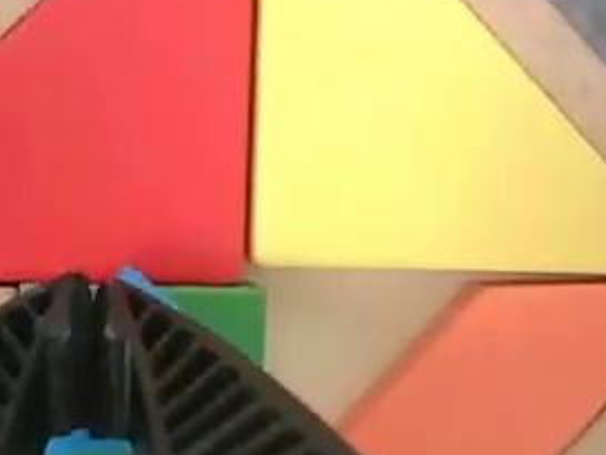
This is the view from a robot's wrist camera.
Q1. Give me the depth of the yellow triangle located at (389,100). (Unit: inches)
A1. 6.0

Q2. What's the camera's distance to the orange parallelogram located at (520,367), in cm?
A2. 16.4

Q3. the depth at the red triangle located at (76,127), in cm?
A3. 14.2

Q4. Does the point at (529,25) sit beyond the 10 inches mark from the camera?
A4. No.

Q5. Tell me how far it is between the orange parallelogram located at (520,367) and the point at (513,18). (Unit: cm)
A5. 5.3

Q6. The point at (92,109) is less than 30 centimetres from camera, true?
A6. Yes.

